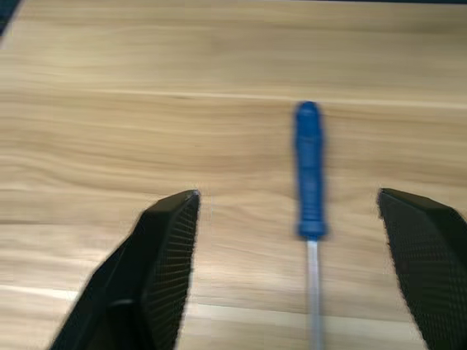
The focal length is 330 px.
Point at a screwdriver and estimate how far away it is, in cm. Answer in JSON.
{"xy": [310, 228], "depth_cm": 18.8}
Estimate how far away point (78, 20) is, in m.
0.30
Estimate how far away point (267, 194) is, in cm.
21.4
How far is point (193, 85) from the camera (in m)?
0.26
